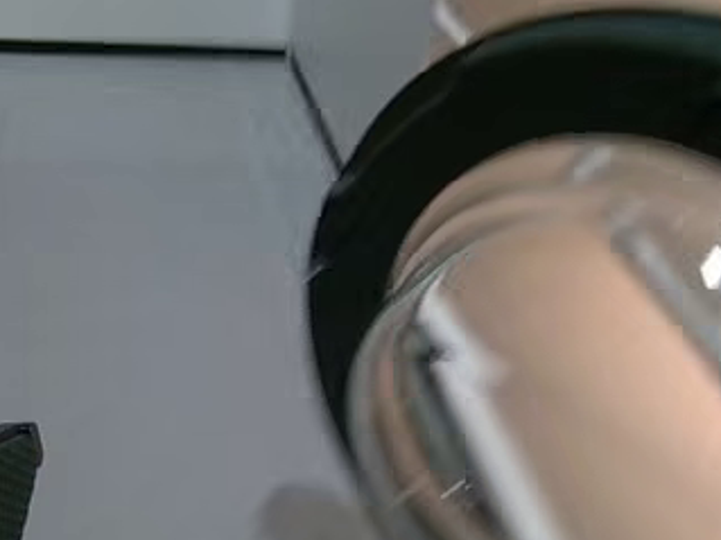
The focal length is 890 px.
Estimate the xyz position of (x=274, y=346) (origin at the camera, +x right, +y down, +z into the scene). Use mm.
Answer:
(-111, 102, 1159)

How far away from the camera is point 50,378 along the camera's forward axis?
1048mm

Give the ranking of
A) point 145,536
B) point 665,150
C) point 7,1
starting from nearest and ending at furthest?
point 665,150 < point 145,536 < point 7,1

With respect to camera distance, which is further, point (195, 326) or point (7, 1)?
point (7, 1)

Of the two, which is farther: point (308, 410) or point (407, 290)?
point (308, 410)

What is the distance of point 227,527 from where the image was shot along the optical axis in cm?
90.3

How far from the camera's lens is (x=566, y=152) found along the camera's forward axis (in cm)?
45.3

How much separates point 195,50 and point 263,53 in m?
0.144

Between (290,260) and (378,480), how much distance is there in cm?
82.9

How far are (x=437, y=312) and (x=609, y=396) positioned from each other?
0.342ft

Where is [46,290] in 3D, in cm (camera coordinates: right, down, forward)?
(-42.4, 2.8, 118.7)

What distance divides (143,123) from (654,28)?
51.59 inches

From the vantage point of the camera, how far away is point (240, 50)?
192.6cm

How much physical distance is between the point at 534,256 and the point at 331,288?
0.503 ft

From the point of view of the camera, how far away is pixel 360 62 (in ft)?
4.605

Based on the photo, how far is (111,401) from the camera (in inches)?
40.65

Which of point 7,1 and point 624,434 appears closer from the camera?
point 624,434

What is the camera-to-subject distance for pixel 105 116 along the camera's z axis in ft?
5.299

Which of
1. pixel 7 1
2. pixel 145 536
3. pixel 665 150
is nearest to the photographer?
pixel 665 150

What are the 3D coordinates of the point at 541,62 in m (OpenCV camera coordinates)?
(0.088, -0.100, 0.448)

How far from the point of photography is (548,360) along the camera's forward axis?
48.3 cm

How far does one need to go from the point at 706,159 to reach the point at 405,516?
254 millimetres

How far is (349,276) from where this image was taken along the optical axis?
1.847 feet
